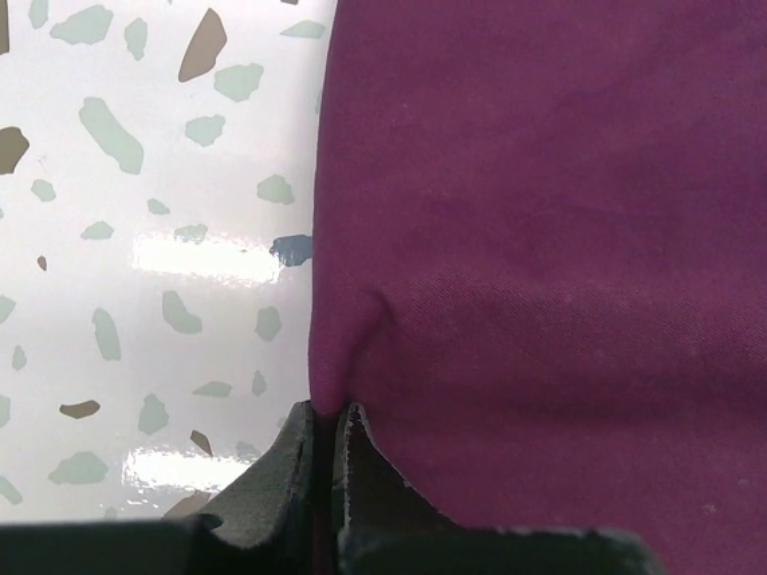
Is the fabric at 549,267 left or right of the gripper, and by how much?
Probably 2.8 in right.
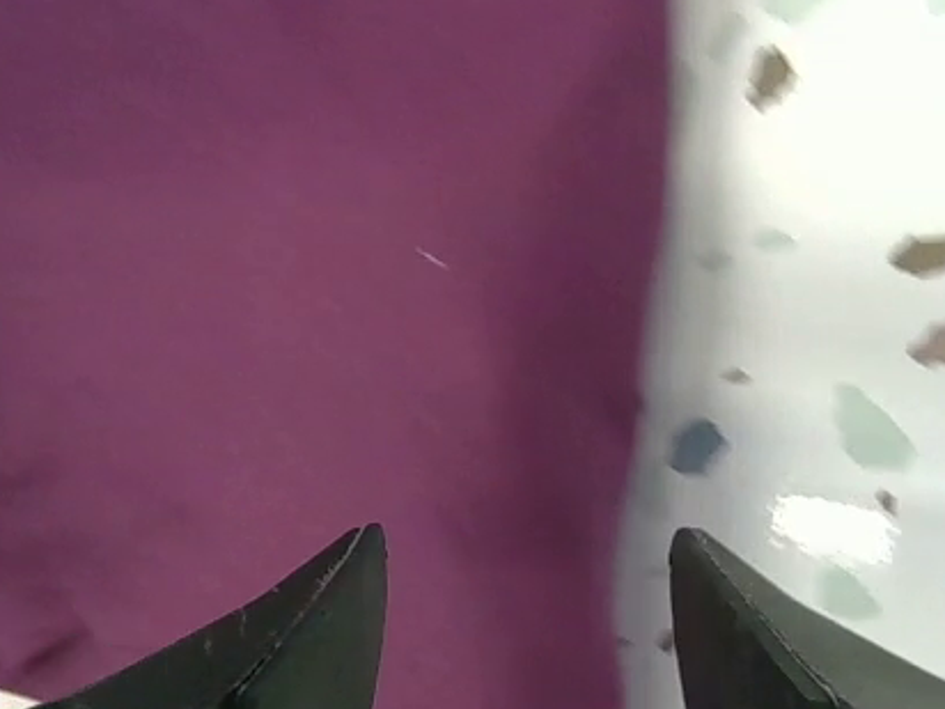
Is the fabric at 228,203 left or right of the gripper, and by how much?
Probably 3.0 in left.
